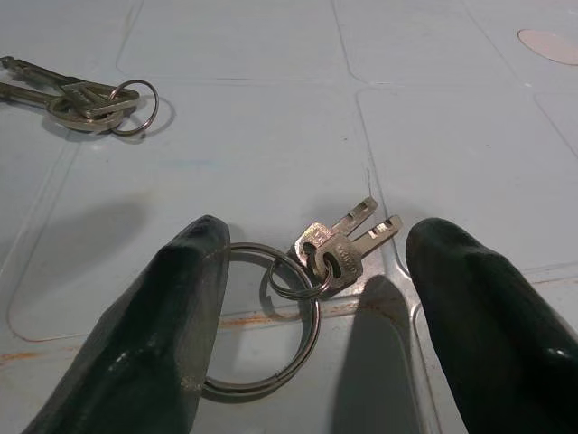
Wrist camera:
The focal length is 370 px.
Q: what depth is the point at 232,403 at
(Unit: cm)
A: About 8.9 cm from the camera.
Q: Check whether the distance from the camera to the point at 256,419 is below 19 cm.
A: yes
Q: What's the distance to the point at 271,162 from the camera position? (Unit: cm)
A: I'd estimate 14.1 cm.
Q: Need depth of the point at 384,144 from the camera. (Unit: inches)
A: It's 6.2 in away.
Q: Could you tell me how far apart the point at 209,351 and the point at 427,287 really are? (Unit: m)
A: Approximately 0.052 m.
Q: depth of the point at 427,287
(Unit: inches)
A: Looks like 3.4 in.
